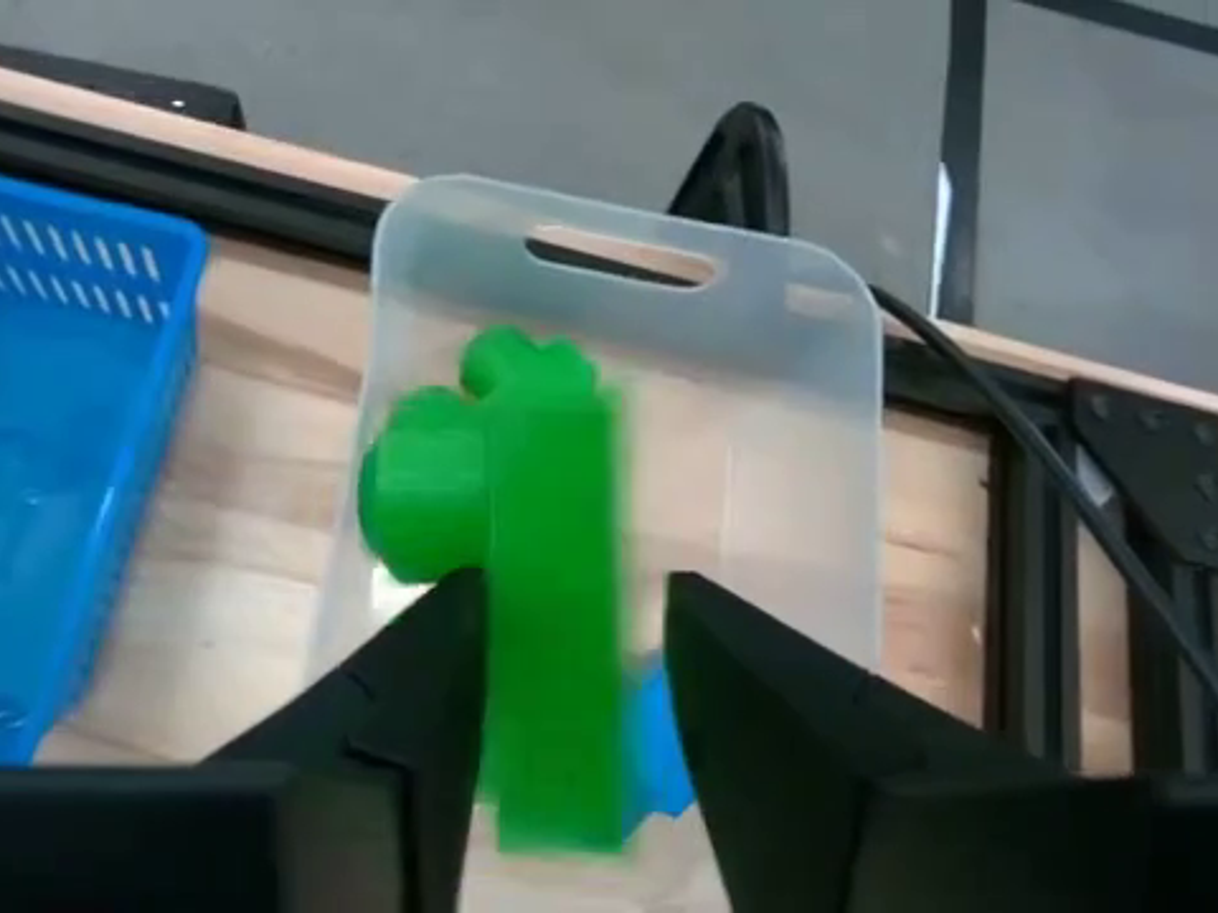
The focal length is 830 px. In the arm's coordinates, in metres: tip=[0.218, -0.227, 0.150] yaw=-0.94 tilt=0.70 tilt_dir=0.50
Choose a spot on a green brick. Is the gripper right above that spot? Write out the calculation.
Green brick: pixel (539, 597)
Where the gripper would land: (579, 600)
Gap right in the image: about -0.006 m
Gap up in the image: about 0.001 m
Image right, in the arm's axes = (cos(yaw), sin(yaw)) = (cos(-0.94), sin(-0.94)) = (0.590, -0.808)
Image up, in the arm's axes = (-sin(yaw), cos(yaw)) = (0.808, 0.590)
Move = gap right * image right + gap up * image up = -0.006 * (0.590, -0.808) + 0.001 * (0.808, 0.590) = (-0.003, 0.005) m
Target = tip + move = (0.218, -0.227) + (-0.003, 0.005) = (0.215, -0.222) m
Distance to move = sqrt((-0.003)^2 + 0.005^2) = 0.006 m
Lined up (within 0.02 m)? 0.006 < 0.02, so yes
